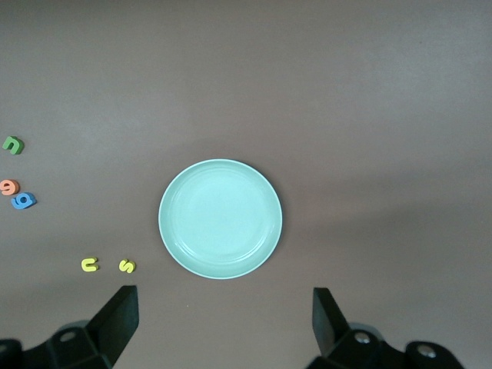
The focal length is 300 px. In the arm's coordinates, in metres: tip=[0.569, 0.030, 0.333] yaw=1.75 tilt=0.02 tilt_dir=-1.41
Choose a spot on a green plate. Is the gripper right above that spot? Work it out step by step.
Green plate: at (221, 218)
Going straight down, the gripper lands at: (243, 198)
Error right in the image ≈ -0.038 m
Error up in the image ≈ -0.034 m
Image right, in the arm's axes = (cos(yaw), sin(yaw)) = (cos(1.75), sin(1.75)) = (-0.178, 0.984)
Image up, in the arm's axes = (-sin(yaw), cos(yaw)) = (-0.984, -0.178)
Move = error right · image right + error up · image up = -0.038 · (-0.178, 0.984) + (-0.034) · (-0.984, -0.178) = (0.040, -0.031) m
Target = tip + move = (0.569, 0.030) + (0.040, -0.031) = (0.609, -0.001) m
Length of the move = √(0.040² + (-0.031)²) = 0.051 m
Lined up (within 0.02 m)? 0.051 ≥ 0.02, so no
